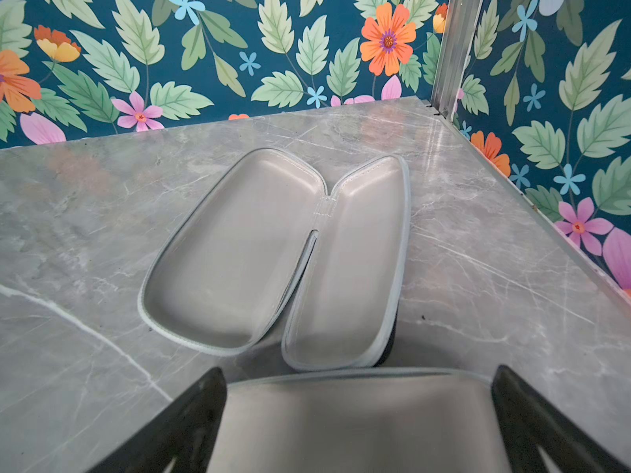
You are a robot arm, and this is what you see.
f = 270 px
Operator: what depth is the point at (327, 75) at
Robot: 15.2 inches.
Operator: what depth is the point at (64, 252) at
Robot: 10.6 inches.
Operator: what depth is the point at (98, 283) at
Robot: 9.6 inches.
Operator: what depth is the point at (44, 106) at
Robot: 15.1 inches.
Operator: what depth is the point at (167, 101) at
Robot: 15.4 inches.
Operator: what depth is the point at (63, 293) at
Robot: 9.5 inches.
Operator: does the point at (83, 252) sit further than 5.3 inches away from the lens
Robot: Yep.
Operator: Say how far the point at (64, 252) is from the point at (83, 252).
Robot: 0.7 inches.
